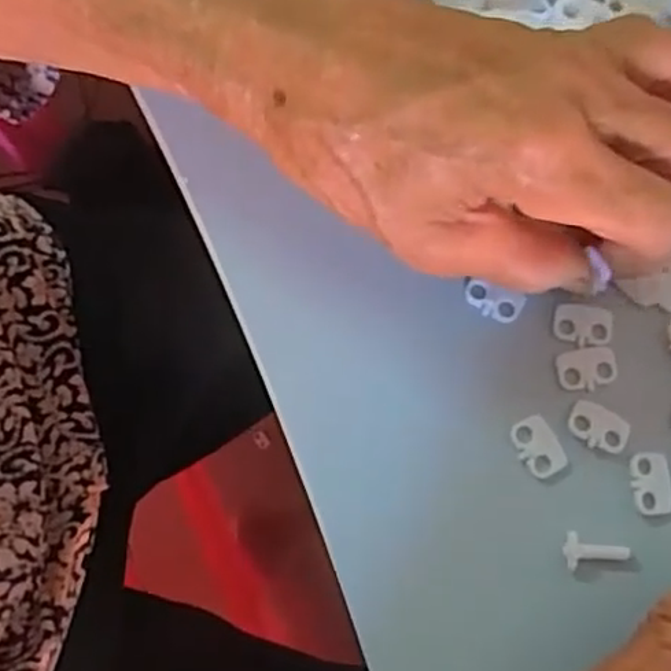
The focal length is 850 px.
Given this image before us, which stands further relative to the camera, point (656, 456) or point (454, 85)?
point (656, 456)

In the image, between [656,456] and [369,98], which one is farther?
[656,456]

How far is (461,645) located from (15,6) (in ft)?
0.720

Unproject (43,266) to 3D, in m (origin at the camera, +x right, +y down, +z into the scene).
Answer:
(-0.146, -0.034, 0.435)

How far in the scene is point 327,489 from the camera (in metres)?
0.261

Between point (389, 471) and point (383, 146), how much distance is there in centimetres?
10.2

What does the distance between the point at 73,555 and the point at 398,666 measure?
0.191 meters

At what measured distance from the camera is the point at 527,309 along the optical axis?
10.28 inches

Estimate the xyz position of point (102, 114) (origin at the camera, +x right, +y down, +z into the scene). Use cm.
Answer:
(-27.8, -26.4, 103.9)

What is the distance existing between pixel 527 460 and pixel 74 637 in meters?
0.271

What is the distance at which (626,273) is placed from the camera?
247mm

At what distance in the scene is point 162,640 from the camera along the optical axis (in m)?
0.440

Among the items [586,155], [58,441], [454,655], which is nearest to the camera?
[586,155]

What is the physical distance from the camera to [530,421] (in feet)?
0.833

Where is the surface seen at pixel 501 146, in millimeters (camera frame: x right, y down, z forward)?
(38, -44, 197)

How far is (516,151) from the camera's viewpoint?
0.196m

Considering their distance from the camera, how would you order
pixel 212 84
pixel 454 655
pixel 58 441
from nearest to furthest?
pixel 212 84
pixel 454 655
pixel 58 441

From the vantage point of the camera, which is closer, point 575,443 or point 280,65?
point 280,65

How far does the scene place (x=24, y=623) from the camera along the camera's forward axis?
352 mm

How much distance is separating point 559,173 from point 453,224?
3.4 centimetres

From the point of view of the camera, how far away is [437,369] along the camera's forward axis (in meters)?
0.262

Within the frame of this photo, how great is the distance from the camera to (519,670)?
238 millimetres

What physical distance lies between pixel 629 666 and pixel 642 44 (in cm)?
15.7
